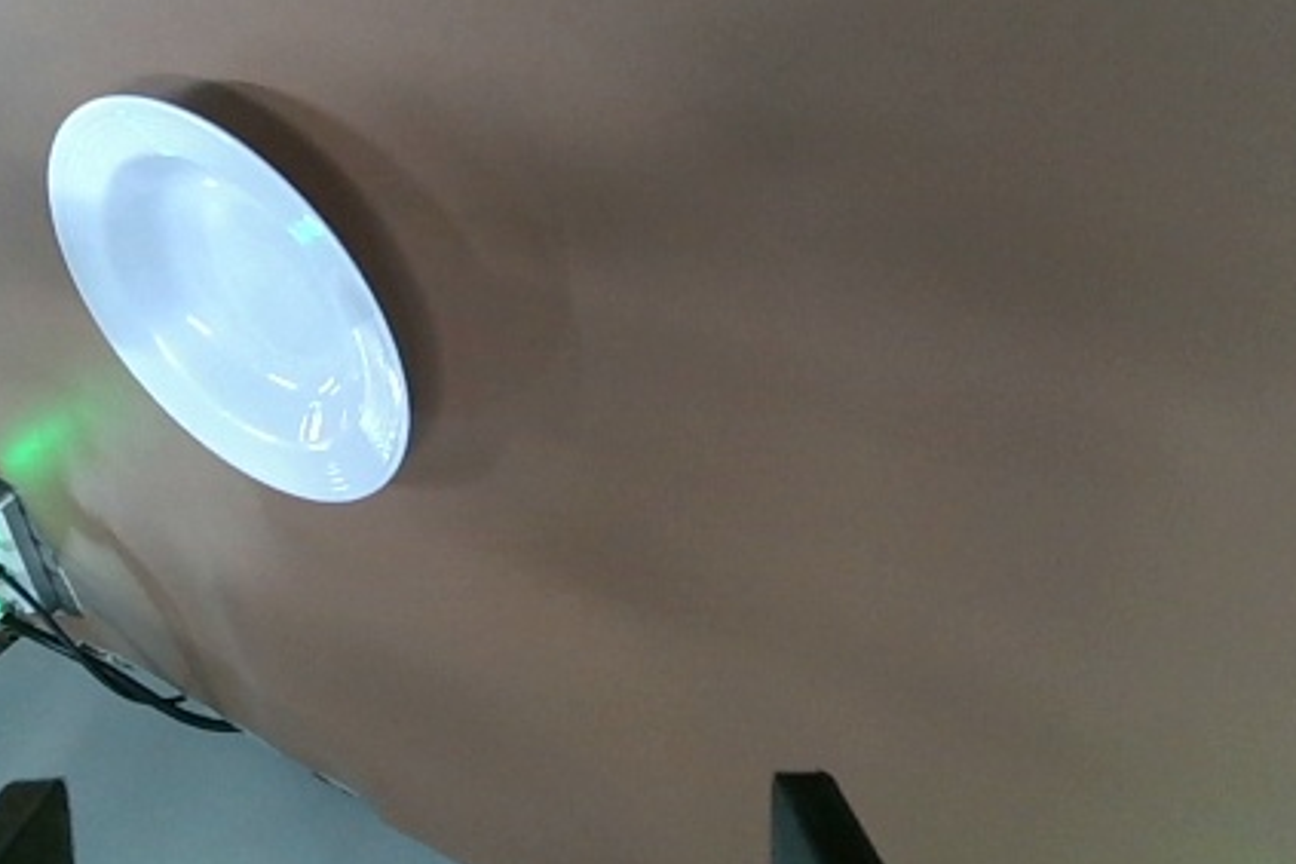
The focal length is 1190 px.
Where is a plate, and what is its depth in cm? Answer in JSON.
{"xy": [228, 298], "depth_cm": 59.1}
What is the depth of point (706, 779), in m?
0.607
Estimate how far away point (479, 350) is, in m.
0.514
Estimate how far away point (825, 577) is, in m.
0.469
